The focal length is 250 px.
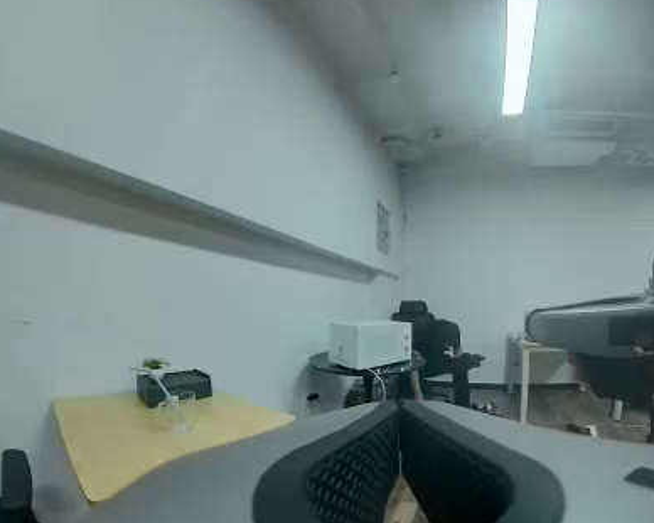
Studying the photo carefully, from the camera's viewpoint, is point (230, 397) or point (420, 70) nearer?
point (230, 397)

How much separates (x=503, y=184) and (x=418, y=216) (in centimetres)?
125.7

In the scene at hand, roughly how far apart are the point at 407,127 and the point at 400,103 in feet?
1.256

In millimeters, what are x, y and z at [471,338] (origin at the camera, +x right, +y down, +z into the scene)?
(1785, 972, 2752)

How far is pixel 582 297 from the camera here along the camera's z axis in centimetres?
206.3

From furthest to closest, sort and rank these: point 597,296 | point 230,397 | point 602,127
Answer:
point 597,296 > point 602,127 > point 230,397

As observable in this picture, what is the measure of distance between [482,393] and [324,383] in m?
2.060

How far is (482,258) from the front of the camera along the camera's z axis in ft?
9.298

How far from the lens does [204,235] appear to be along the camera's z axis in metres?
1.219

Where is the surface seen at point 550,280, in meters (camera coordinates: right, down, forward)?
(2.682, 0.198, 2.323)

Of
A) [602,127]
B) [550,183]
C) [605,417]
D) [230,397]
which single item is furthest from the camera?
[550,183]

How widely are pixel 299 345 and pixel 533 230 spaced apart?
120.01 inches

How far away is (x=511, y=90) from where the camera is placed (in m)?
1.518

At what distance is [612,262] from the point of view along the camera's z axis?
1890mm

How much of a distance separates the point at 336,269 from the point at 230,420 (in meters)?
1.625

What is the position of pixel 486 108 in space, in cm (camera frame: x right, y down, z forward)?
(157.8, -167.8, 213.6)

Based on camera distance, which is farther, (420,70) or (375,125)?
(375,125)

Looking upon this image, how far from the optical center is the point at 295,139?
62.20 inches

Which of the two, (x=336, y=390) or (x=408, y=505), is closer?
(x=408, y=505)

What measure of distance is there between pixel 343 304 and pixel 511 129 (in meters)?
2.723

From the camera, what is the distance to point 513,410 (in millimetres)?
1883

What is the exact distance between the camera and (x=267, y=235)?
1.537 meters

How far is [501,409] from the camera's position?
78.17 inches
